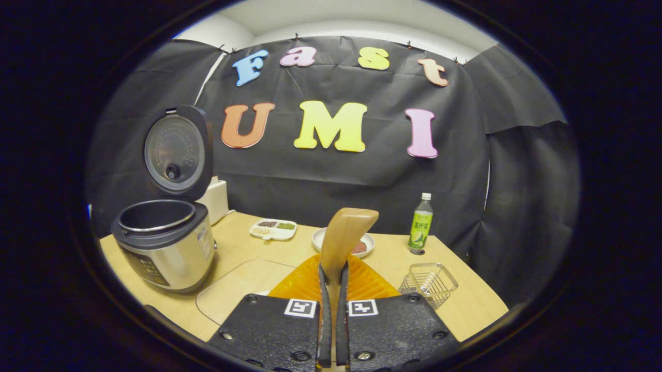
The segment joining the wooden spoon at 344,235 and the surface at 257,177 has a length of 0.814 meters.
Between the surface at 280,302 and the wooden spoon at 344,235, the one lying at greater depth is the wooden spoon at 344,235.
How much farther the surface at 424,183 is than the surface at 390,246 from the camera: 0.194 meters.
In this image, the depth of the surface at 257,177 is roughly 0.808 meters.
